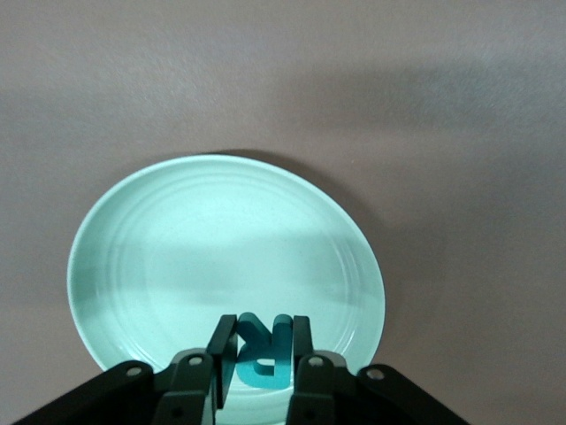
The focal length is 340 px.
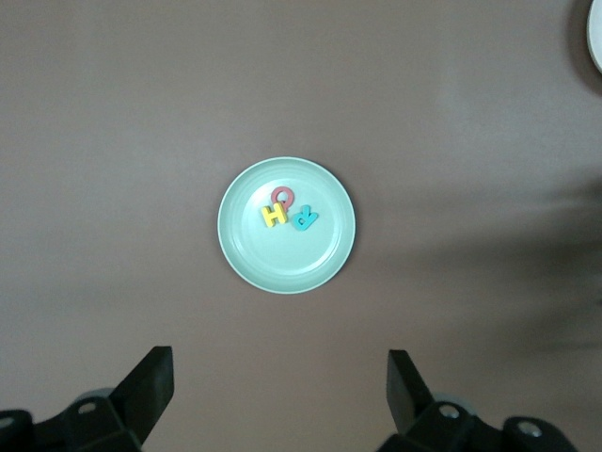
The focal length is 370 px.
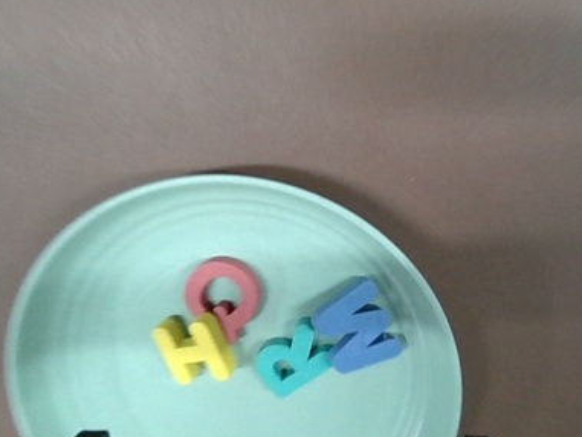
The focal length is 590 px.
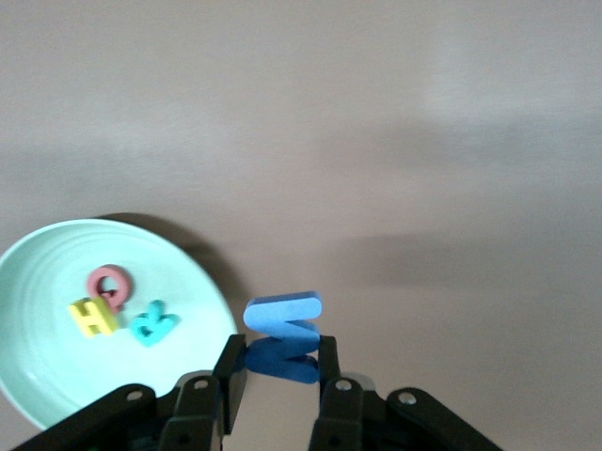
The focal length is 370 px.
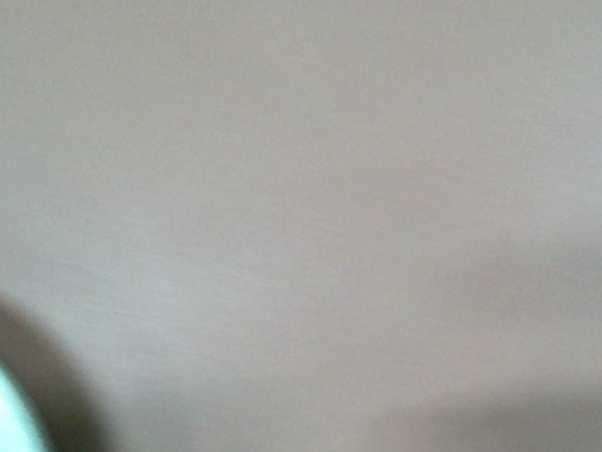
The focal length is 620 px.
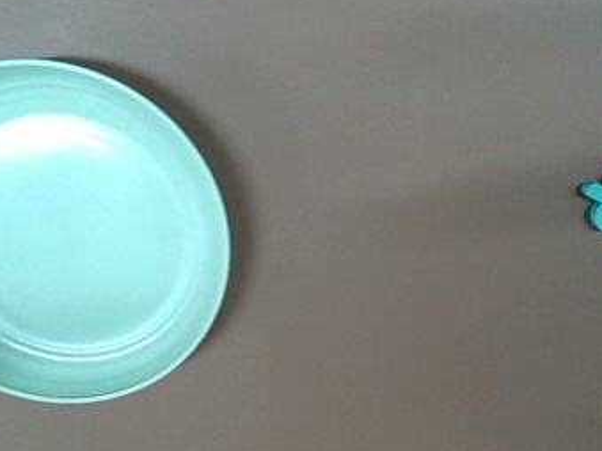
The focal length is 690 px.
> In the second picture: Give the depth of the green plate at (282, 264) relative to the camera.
55.4 cm
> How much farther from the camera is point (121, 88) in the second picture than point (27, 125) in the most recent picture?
14.1 cm
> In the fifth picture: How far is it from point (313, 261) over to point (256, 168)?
4.4 cm
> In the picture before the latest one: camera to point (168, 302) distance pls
26.0 cm
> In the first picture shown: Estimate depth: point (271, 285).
23.1 cm
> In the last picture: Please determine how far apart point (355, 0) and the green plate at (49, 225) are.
21.8 cm
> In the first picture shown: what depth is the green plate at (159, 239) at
22.3 cm
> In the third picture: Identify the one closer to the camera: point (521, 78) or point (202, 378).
point (521, 78)
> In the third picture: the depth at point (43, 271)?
25.5 cm
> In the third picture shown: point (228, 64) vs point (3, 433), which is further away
point (3, 433)
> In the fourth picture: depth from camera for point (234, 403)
13.1 cm
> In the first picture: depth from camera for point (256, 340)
14.7 cm
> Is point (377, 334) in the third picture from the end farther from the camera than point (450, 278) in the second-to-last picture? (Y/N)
Y
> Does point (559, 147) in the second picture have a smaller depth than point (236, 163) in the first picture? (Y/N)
N
